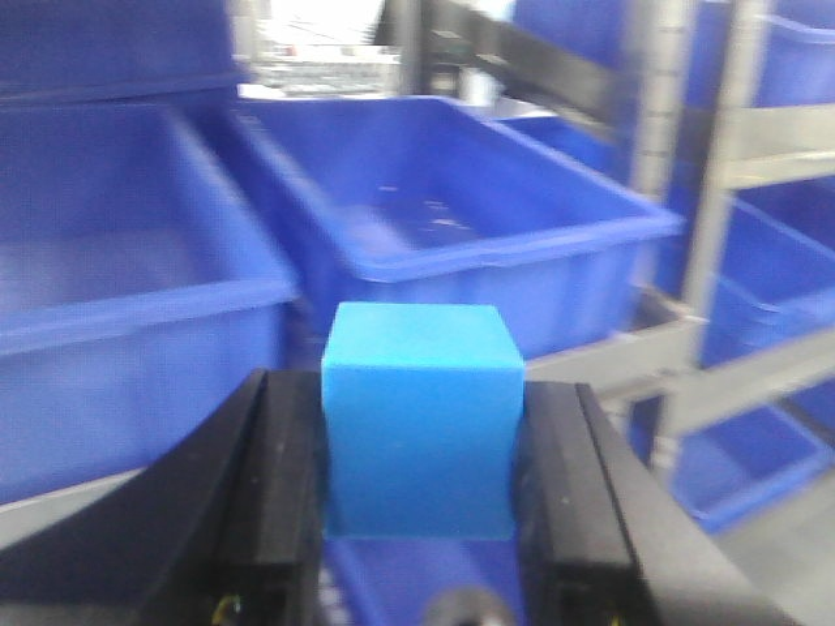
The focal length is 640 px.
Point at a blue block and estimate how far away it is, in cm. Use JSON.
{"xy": [424, 378], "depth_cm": 10.5}
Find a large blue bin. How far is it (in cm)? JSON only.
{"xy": [799, 71], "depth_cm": 85.3}
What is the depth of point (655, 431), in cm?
88.9
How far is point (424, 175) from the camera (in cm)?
104.5
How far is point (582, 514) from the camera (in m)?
0.08
